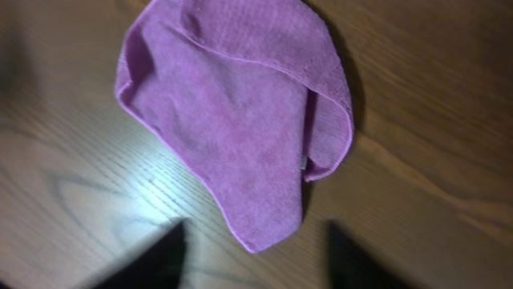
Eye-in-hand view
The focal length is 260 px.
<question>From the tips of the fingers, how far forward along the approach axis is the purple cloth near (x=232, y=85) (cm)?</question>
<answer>Roughly 20.5 centimetres</answer>
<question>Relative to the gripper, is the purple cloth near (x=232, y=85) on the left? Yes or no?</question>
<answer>Yes</answer>
